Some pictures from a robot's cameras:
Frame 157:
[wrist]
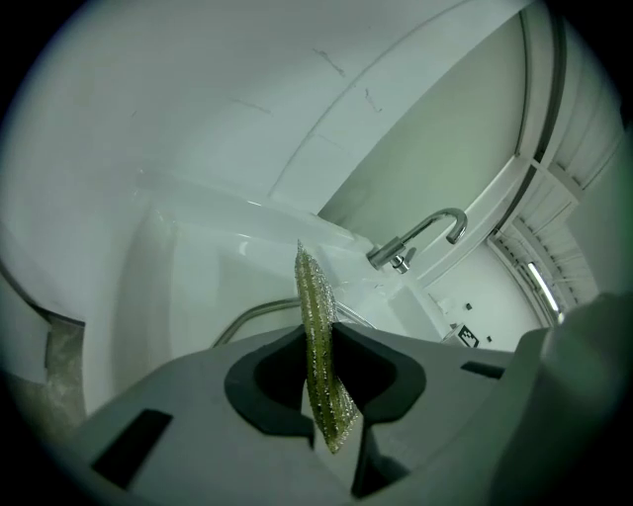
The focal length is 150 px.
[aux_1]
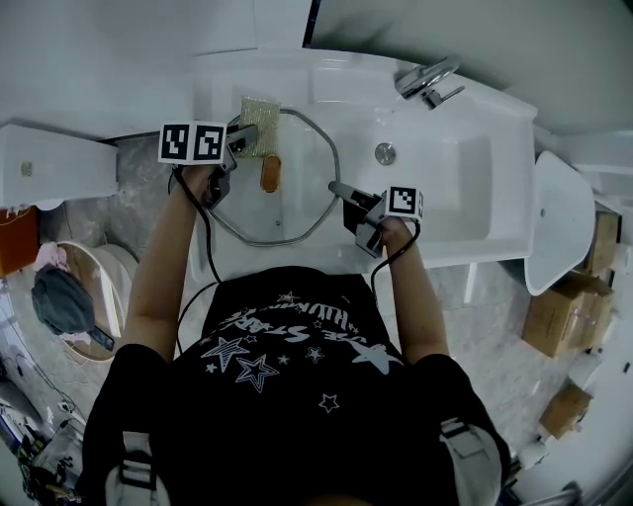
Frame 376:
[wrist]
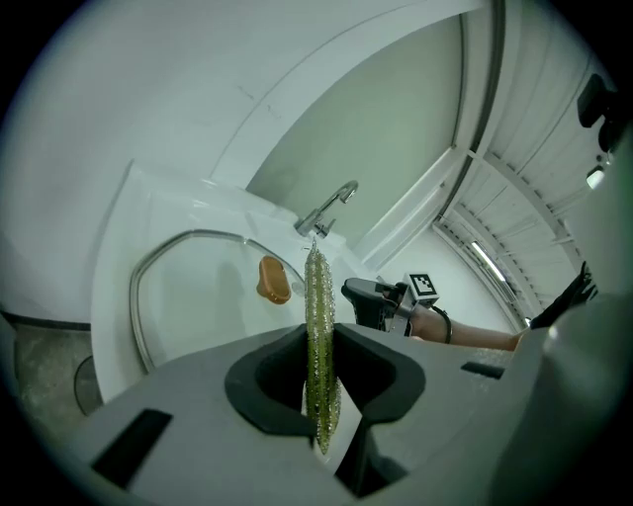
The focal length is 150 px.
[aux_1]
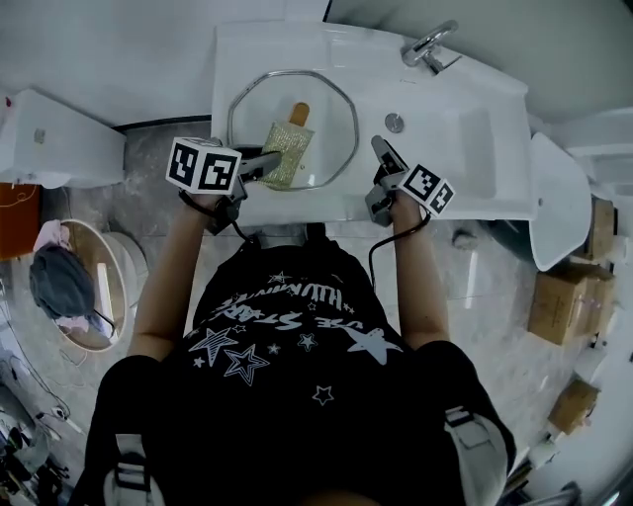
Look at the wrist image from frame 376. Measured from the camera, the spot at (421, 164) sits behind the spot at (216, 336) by 1.077 m.
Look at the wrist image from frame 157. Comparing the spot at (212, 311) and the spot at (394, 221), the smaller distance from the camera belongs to the spot at (212, 311).
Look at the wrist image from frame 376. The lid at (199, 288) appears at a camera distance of 0.164 m.
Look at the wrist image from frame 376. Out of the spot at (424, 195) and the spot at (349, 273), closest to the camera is the spot at (349, 273).
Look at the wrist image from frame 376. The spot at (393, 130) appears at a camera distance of 0.662 m.
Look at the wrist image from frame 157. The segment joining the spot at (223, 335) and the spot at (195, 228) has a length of 0.126 m.
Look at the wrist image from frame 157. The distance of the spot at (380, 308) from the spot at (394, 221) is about 0.419 m.
